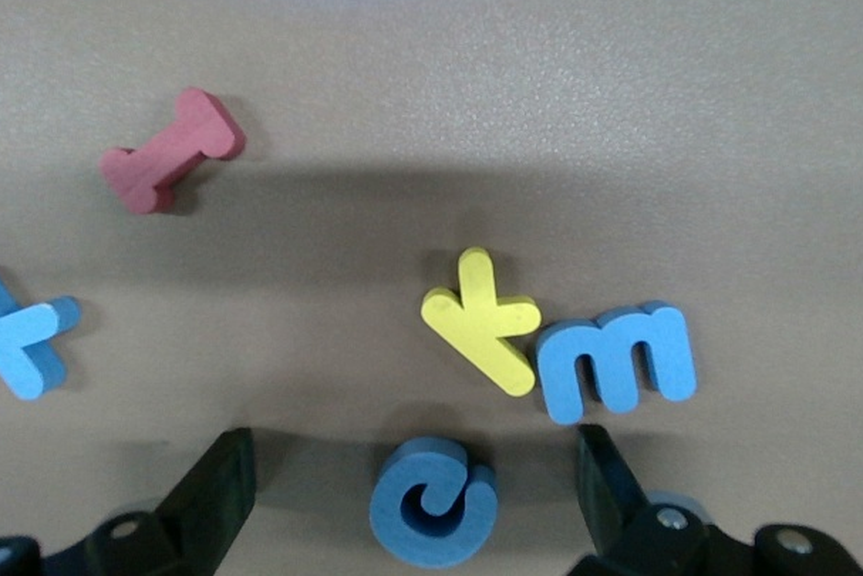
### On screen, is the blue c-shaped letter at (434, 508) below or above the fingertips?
Below.

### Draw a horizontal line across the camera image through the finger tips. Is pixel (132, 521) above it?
No.

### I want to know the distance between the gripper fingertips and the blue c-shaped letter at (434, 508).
1.2 in.

